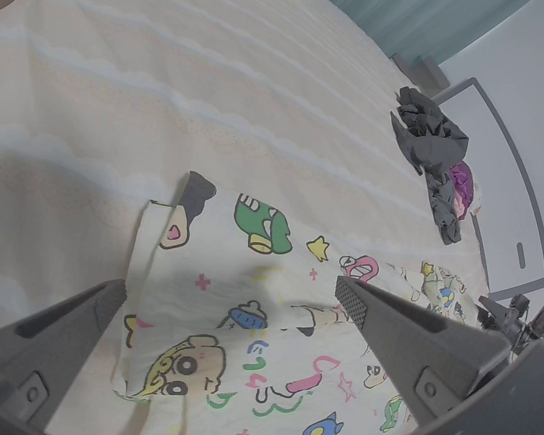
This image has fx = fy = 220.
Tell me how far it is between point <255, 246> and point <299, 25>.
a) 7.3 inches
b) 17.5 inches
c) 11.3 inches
b)
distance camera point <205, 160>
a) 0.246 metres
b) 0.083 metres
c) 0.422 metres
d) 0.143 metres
d)
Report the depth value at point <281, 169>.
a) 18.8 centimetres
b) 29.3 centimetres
a)
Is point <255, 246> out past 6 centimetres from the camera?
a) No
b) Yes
b)
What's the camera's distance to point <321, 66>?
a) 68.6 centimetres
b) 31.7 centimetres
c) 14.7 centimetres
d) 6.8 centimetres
b)
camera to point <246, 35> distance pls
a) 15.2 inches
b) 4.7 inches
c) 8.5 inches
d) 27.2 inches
c)
